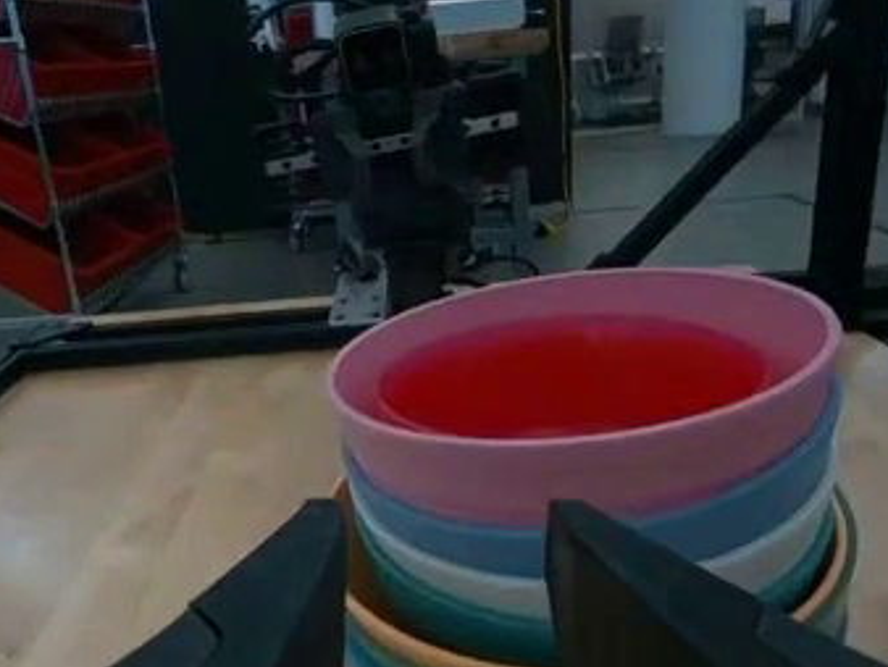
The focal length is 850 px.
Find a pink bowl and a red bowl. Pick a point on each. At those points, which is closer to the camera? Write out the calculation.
Pink bowl: at (644, 471), depth ≈ 20.6 cm
Red bowl: at (579, 374), depth ≈ 32.8 cm
Depths: 20.6 < 32.8
Answer: pink bowl
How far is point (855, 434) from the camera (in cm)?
51.2
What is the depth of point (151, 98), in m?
3.476
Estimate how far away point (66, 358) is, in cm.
76.1
